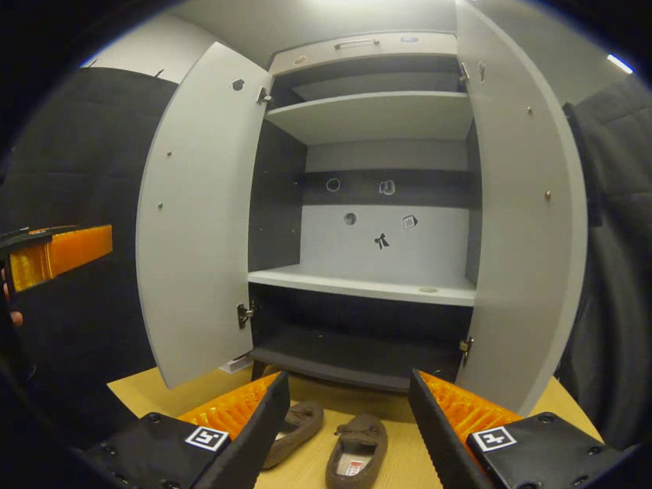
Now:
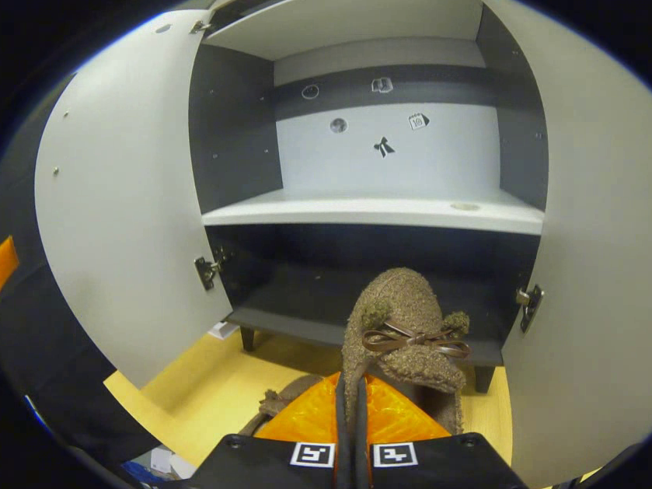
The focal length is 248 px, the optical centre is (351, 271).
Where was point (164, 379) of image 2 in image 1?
[173, 394]
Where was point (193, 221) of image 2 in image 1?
[242, 273]
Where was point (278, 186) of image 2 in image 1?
[297, 262]
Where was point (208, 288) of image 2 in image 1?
[241, 327]
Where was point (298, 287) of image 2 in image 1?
[304, 339]
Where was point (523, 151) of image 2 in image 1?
[477, 249]
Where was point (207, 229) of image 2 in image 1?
[249, 284]
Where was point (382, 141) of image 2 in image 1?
[381, 236]
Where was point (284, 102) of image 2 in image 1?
[311, 189]
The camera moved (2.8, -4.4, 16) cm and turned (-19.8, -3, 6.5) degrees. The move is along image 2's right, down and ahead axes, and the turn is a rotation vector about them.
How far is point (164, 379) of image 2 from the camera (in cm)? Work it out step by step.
Match in image 1: (173, 394)
Lens distortion: too large to triangulate
Depth by eye ≈ 37.1 cm
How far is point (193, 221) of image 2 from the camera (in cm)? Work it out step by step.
Match in image 1: (242, 273)
Lens distortion: too large to triangulate
Depth by eye ≈ 32.4 cm
